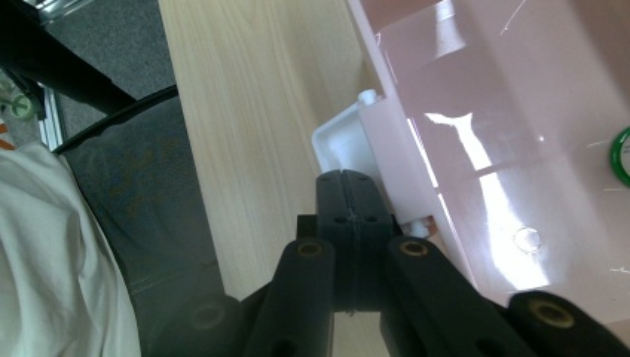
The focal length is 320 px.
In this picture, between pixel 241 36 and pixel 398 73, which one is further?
pixel 241 36

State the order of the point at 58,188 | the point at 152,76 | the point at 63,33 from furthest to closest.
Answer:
1. the point at 63,33
2. the point at 152,76
3. the point at 58,188

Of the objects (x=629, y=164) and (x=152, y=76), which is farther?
(x=152, y=76)

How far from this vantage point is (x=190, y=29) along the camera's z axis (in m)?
0.254

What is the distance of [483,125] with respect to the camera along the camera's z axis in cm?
19.4

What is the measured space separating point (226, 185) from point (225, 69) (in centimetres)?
8.8

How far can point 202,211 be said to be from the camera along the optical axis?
32.9cm

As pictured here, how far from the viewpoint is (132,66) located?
1.052m

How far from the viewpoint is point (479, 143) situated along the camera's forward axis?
0.194 meters

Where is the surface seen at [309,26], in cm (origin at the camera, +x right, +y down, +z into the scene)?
(-0.3, -10.8, 22.9)

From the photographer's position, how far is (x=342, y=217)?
8.6cm

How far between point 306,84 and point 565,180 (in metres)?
0.168

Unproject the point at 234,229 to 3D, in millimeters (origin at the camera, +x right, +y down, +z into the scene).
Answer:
(-57, 37, 230)

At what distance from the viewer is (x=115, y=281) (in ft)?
1.034

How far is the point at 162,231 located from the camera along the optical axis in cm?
33.2

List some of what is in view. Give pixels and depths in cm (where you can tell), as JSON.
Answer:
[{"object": "green ring", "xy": [621, 156]}, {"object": "box wall", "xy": [459, 127], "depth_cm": 19.7}, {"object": "latch", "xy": [342, 137]}]

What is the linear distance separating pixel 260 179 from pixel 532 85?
18.1 cm

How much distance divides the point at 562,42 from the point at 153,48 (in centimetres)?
113.0
